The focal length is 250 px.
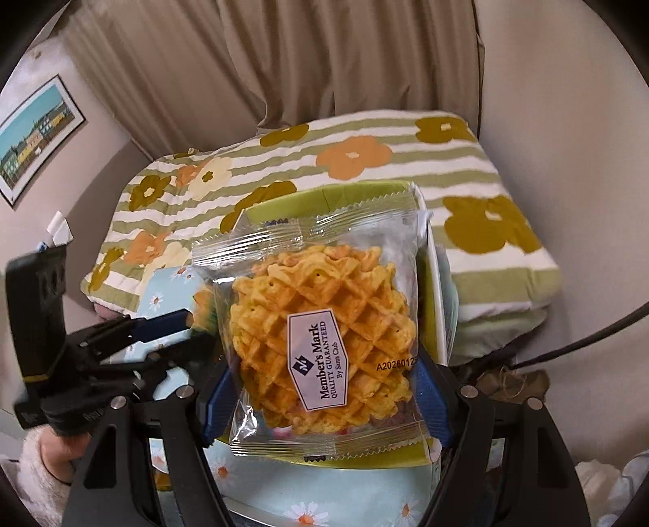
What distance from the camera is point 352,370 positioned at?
9.0 cm

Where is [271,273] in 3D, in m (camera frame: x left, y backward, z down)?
(0.021, -0.096, -0.001)

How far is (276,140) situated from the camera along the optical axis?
106.6 cm

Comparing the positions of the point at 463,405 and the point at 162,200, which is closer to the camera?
the point at 463,405

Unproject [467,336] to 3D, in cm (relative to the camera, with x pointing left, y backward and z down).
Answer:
(-33.3, -50.8, 13.9)

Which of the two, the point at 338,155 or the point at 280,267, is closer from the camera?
the point at 280,267

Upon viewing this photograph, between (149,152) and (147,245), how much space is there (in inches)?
38.26

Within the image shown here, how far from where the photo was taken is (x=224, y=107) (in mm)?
1135

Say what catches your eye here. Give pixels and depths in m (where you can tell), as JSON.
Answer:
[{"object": "box", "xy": [365, 195]}, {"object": "clear-wrapped waffle", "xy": [325, 345]}, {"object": "striped flower blanket", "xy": [365, 154], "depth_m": 0.836}]

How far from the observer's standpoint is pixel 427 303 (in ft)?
0.703

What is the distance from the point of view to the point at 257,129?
126.9 centimetres

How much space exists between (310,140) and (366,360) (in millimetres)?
1103

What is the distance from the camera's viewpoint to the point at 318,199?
0.337 meters

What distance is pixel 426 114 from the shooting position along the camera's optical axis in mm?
901

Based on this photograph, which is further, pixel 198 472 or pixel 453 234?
pixel 453 234

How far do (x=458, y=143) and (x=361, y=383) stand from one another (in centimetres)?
96.8

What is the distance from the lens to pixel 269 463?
0.269 meters

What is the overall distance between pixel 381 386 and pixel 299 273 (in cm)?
5.5
